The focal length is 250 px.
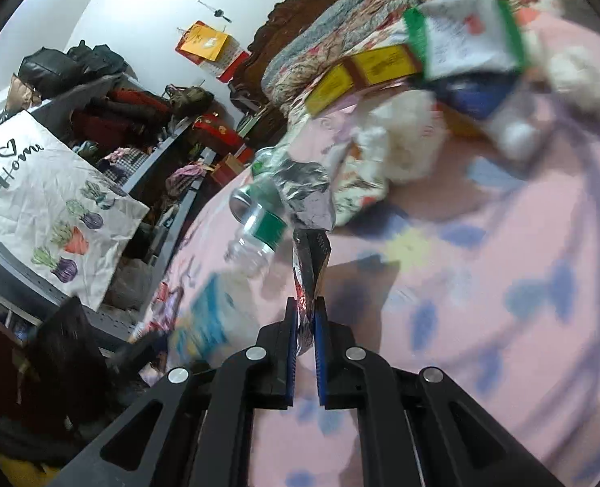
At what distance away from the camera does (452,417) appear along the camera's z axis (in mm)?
43

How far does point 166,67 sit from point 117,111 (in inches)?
36.77

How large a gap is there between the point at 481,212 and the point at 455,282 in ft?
0.136

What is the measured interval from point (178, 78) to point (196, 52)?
0.337 meters

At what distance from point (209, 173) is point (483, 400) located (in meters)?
1.861

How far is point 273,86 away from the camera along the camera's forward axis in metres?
1.318

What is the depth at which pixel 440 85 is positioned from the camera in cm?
11.0

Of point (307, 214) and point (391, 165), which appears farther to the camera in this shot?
point (391, 165)

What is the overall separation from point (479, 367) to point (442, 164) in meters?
0.124

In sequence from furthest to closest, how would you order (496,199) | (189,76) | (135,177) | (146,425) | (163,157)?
1. (189,76)
2. (163,157)
3. (135,177)
4. (496,199)
5. (146,425)

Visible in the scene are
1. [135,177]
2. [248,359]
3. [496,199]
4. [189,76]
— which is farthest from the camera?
[189,76]

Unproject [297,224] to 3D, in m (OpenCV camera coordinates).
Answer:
(-0.001, -0.009, 0.114)

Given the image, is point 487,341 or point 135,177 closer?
point 487,341

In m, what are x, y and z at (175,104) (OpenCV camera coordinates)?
(-1.071, -1.192, 1.694)

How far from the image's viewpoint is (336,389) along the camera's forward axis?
64 millimetres

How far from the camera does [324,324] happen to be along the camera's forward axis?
0.093 m

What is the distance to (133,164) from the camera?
1281mm

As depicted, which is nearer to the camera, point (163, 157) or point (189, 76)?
point (163, 157)

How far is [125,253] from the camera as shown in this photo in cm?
99.4

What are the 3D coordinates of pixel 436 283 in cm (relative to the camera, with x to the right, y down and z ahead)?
(6.6, 1.9, 10.7)

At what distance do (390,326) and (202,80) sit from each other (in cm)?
257.0

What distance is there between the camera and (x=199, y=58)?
171.0 centimetres

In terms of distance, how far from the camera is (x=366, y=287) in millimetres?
137
